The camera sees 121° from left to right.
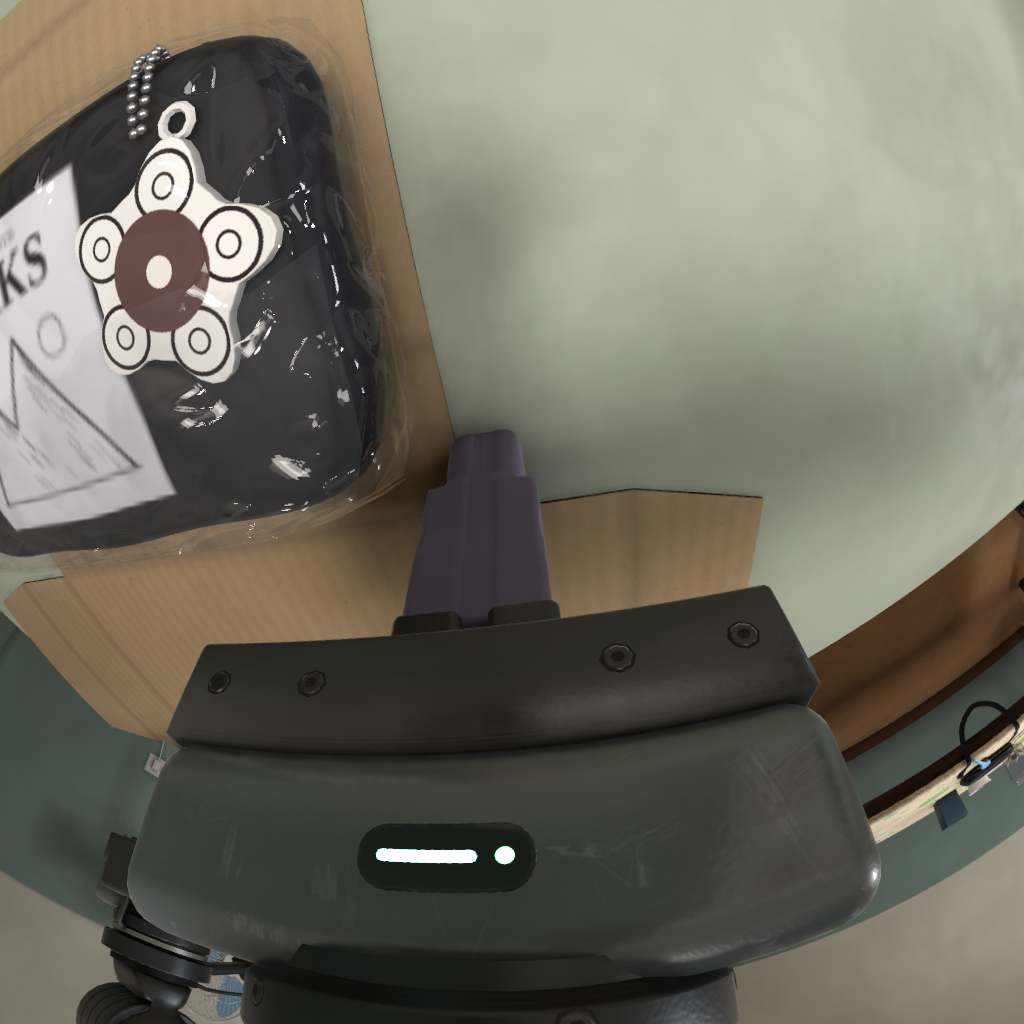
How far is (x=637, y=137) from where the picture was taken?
0.097 meters

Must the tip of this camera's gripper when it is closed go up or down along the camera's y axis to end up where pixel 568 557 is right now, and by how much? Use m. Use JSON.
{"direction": "down", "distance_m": 0.029}

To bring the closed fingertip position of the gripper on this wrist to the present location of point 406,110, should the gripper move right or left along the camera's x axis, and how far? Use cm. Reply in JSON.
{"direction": "left", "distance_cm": 2.0}

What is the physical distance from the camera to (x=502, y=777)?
4.8 cm

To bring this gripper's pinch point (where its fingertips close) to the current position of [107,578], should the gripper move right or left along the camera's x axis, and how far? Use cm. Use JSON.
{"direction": "left", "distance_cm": 18.7}

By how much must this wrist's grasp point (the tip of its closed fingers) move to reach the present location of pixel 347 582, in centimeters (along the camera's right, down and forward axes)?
(-5.6, 4.0, 2.3)

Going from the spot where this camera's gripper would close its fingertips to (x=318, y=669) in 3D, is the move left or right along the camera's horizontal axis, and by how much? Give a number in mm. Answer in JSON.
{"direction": "left", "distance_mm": 22}

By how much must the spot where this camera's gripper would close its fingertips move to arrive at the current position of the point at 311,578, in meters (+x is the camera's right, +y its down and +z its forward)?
(-0.071, 0.039, 0.022)

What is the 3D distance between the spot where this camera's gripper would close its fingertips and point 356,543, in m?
0.056

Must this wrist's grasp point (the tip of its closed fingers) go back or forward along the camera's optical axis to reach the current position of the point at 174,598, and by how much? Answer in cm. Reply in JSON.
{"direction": "forward", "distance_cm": 2.8}

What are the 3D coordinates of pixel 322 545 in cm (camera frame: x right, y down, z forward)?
(-6.8, 1.2, 16.6)

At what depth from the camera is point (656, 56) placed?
0.083 metres

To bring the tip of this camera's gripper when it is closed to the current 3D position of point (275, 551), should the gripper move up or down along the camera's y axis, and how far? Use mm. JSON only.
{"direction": "down", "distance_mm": 28}

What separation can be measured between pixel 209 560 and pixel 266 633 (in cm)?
4.4

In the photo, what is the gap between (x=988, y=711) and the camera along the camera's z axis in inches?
65.03

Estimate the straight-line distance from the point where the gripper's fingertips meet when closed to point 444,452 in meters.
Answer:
0.016

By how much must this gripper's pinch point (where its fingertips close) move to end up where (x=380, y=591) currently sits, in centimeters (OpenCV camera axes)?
(-4.4, 4.3, 2.6)

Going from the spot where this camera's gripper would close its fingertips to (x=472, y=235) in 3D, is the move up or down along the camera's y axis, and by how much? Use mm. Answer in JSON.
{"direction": "up", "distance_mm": 59}

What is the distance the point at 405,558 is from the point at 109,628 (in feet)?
0.617

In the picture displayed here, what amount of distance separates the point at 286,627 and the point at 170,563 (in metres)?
0.059
